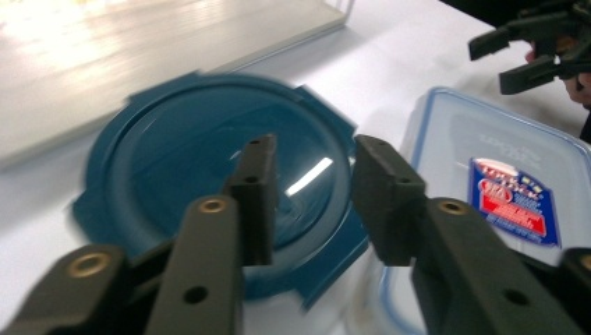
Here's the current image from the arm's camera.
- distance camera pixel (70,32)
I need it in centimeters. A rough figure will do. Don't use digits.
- twenty-nine centimetres
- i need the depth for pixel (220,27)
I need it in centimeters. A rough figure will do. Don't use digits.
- thirty-four centimetres
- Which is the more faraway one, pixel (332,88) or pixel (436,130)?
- pixel (332,88)
